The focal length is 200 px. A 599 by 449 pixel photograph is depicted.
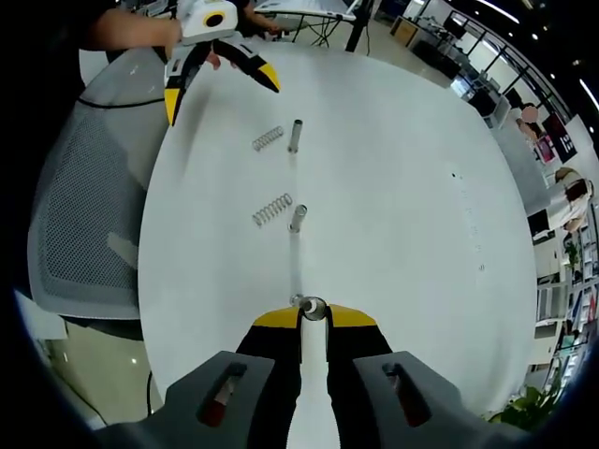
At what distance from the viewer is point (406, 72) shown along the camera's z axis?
0.522 metres

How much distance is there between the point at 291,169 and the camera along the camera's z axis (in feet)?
0.887

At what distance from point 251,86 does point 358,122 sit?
0.747ft

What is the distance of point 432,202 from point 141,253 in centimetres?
46.7

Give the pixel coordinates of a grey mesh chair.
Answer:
[76, 216]

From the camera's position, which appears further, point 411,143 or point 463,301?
point 411,143

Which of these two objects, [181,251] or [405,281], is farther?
[405,281]

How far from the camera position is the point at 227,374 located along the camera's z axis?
0.046 m

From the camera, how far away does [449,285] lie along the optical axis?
0.855ft

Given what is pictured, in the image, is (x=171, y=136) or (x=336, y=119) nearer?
(x=171, y=136)

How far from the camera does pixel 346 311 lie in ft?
0.328

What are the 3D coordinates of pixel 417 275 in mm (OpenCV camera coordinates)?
(164, 81, 255)

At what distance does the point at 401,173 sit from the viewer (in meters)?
0.313

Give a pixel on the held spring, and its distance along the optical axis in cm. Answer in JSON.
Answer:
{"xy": [311, 307], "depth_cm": 11.9}

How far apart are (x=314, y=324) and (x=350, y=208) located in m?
0.158

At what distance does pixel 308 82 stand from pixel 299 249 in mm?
356

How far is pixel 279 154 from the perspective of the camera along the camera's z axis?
10.83 inches

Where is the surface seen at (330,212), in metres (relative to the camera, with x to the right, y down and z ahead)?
(0.031, -0.011, 0.260)

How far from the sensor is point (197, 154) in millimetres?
251
